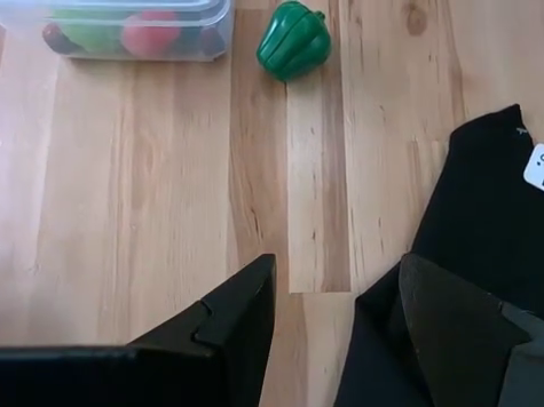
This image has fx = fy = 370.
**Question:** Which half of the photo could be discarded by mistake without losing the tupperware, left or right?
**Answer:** right

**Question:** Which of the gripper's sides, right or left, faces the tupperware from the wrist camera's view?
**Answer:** left

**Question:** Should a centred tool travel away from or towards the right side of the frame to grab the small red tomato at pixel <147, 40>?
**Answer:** away from

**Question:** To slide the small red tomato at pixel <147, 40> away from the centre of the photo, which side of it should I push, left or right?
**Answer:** right

